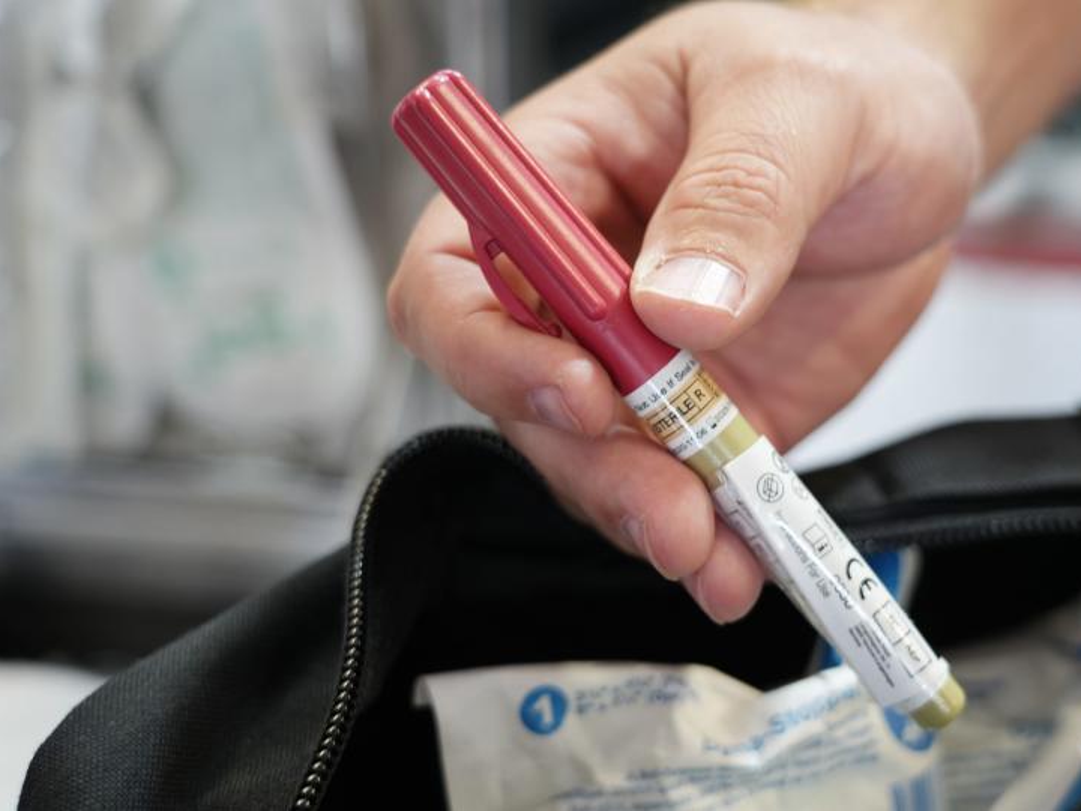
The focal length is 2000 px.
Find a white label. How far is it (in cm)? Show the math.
Pixel: (828, 577)
Opposite edges: (734, 460), (927, 700)
Size in pixels = √((927 - 734)² + (700 - 460)²) = 308 px
Real size ≈ 5.1 cm
Depth = focal length · real size / size in pixels = 2000 · 5.1 / 308 = 33.1 cm
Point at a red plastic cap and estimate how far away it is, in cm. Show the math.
Pixel: (529, 227)
Opposite edges: (418, 89), (649, 374)
Size in pixels = √((649 - 418)² + (374 - 89)²) = 367 px
Real size ≈ 5.9 cm
Depth = focal length · real size / size in pixels = 2000 · 5.9 / 367 = 32.2 cm
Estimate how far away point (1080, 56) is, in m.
0.479
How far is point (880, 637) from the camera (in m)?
0.329
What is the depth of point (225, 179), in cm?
49.1
